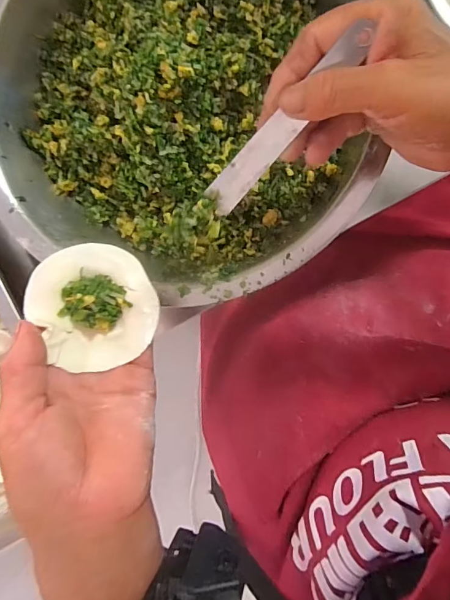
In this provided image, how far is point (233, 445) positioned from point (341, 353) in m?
0.146

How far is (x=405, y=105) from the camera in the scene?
0.157 m

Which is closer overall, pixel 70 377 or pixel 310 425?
pixel 70 377

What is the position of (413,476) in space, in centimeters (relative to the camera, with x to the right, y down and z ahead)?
(11.6, 10.5, 25.9)

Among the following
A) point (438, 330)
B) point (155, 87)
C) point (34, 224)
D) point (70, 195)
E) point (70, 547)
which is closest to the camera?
point (70, 547)

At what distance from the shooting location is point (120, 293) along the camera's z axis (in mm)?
240

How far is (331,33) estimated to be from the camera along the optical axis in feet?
0.559

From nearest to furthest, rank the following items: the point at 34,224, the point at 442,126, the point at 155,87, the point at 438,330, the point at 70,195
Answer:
1. the point at 442,126
2. the point at 155,87
3. the point at 34,224
4. the point at 70,195
5. the point at 438,330

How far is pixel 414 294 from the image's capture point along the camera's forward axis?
1.258 ft

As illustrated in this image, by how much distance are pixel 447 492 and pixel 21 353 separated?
24.6cm

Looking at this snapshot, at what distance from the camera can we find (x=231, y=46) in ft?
0.837

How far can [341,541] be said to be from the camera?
280 mm

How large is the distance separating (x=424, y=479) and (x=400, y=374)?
85 mm

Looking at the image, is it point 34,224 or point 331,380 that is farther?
point 331,380

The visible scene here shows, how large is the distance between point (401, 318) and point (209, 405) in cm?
21.5

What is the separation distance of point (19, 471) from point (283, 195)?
0.220 metres

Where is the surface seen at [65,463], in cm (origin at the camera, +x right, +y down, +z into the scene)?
(-7.2, 7.3, 20.9)

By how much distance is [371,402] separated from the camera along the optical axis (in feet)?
1.072

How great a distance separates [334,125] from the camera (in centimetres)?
20.8

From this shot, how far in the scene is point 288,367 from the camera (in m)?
0.364

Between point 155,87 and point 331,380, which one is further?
point 331,380

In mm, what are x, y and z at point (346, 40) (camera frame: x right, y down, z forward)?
(56, -120, 169)

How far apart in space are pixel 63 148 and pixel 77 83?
0.175 ft
